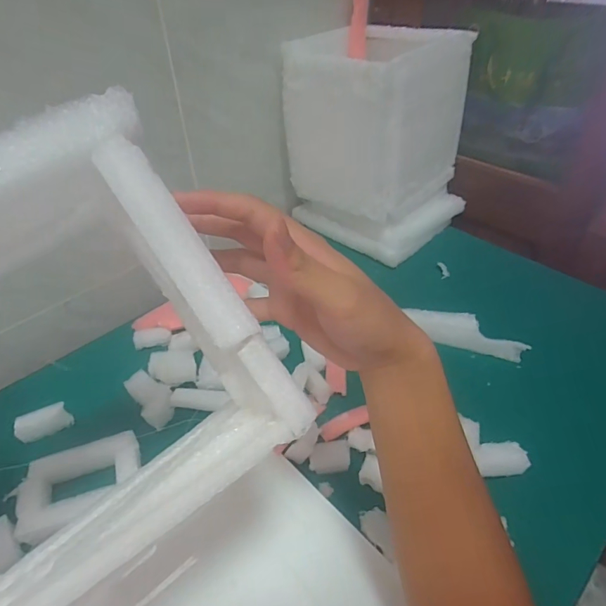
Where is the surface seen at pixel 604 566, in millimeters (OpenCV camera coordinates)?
(709, 619, 1054)

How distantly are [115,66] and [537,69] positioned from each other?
0.641 meters

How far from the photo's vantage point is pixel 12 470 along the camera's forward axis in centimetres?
49.4

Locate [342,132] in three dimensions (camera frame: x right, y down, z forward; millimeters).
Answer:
(58, -254, 667)

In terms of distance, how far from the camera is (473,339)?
60.2 centimetres

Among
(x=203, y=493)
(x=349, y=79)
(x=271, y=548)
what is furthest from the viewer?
(x=349, y=79)

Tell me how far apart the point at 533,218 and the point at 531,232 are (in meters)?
0.025

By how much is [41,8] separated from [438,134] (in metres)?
0.546

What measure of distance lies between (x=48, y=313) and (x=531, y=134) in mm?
842

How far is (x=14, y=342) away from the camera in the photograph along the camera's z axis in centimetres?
60.6

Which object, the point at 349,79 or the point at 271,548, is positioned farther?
the point at 349,79

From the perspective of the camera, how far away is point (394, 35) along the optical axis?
28.99 inches

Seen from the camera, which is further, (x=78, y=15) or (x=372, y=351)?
(x=78, y=15)

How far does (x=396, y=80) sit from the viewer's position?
23.17 inches

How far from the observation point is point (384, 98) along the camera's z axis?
1.965ft

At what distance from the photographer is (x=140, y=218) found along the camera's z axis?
0.199 meters

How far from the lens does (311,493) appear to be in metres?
0.444

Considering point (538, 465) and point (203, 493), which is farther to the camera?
point (538, 465)

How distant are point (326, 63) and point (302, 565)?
62.1 cm

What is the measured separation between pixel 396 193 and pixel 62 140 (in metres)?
0.575

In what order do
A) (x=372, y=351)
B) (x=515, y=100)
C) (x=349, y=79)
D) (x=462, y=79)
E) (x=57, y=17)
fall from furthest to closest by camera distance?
(x=515, y=100) > (x=462, y=79) > (x=349, y=79) > (x=57, y=17) > (x=372, y=351)

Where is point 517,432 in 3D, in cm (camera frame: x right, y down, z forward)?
(27.9, 16.9, 58.4)

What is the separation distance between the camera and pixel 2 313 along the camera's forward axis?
583mm
